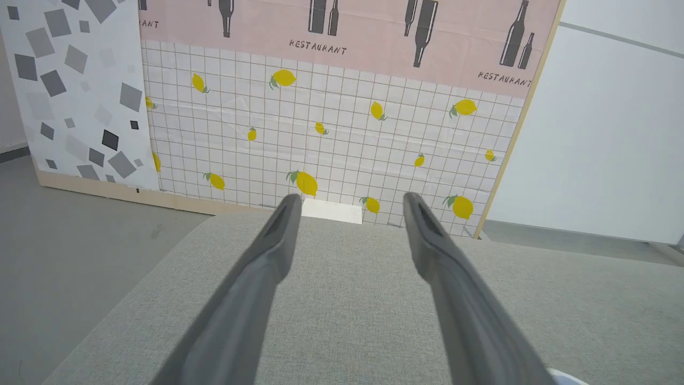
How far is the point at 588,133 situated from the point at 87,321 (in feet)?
5.409

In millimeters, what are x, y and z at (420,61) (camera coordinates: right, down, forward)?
(230, -353, 754)

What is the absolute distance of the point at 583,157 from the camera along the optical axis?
99.6 centimetres

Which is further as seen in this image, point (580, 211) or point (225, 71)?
point (580, 211)

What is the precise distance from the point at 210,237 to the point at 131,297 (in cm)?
11.7

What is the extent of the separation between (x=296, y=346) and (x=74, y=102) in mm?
1127

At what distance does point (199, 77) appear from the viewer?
2.621ft

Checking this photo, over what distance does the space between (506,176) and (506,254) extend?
0.750 meters

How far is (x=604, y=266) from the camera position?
1.415 ft

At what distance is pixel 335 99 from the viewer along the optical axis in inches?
31.69

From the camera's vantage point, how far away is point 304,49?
755 millimetres

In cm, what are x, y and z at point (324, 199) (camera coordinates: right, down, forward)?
(-5.9, 5.7, 93.9)

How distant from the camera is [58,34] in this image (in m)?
0.756

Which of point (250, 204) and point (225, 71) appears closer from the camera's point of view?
point (225, 71)

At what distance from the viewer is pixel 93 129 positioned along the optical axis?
87.6 cm

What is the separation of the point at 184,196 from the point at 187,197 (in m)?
0.014

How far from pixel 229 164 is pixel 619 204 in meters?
1.589

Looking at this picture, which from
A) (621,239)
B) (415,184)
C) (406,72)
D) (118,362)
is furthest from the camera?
(621,239)

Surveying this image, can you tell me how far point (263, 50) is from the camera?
0.761 m

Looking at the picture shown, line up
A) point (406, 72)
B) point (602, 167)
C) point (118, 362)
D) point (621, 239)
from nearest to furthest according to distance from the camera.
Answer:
point (118, 362) → point (406, 72) → point (602, 167) → point (621, 239)

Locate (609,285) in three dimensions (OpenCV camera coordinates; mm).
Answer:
(408, 155, 377)

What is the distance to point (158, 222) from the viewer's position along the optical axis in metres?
0.917

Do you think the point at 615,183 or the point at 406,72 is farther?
the point at 615,183
